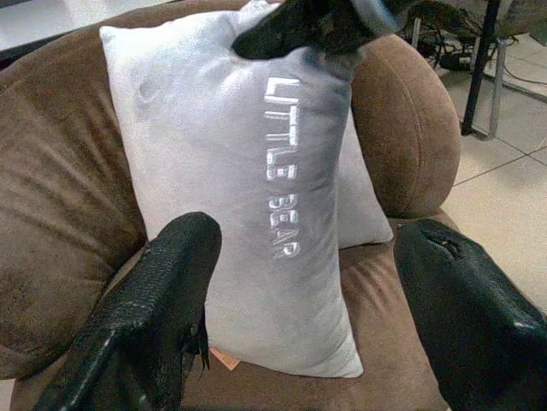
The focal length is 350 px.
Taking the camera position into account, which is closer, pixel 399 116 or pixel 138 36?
pixel 138 36

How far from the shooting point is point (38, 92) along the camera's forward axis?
577 millimetres

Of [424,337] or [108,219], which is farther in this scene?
[108,219]

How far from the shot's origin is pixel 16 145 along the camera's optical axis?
54.6 centimetres

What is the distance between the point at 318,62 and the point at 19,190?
51.5 centimetres

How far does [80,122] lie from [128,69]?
1.055ft

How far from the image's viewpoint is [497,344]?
0.062 m

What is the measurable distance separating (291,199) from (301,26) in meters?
0.141

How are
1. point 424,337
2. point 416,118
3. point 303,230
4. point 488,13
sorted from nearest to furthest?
point 424,337
point 303,230
point 416,118
point 488,13

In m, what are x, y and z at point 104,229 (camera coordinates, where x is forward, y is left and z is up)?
(0.634, 0.314, -0.044)

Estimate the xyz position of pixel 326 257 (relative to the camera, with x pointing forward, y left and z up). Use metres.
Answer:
(0.371, -0.051, -0.055)

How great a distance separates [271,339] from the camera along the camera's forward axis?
0.397 meters

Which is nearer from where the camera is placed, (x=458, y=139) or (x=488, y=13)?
(x=458, y=139)

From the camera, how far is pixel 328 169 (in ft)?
1.038

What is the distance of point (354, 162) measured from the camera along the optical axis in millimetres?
516

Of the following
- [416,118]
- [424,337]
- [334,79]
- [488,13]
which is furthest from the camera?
[488,13]

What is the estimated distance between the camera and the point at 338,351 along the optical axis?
0.424 meters

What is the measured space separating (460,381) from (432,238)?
0.031m

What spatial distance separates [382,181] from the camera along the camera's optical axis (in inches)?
23.69

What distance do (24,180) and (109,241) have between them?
0.555 feet

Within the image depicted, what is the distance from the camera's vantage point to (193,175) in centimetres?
31.9

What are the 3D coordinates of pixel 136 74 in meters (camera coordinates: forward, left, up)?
(0.332, 0.134, 0.124)

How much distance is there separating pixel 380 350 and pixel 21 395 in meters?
0.539
